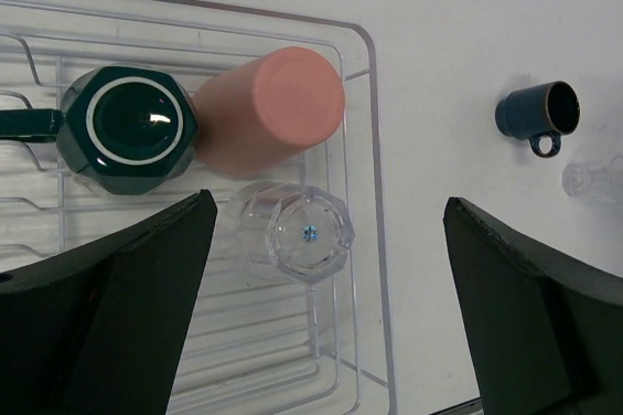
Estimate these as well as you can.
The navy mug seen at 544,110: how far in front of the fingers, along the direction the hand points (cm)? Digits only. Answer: 26.4
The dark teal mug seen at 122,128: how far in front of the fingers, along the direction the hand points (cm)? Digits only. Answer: 6.8
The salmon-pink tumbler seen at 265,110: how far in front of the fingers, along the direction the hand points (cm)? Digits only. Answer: 9.2
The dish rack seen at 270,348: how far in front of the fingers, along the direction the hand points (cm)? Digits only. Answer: 2.8
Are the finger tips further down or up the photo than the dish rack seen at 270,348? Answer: Up.
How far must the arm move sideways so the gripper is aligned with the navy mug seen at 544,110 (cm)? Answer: right by 22.4
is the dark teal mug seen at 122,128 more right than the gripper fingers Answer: No.
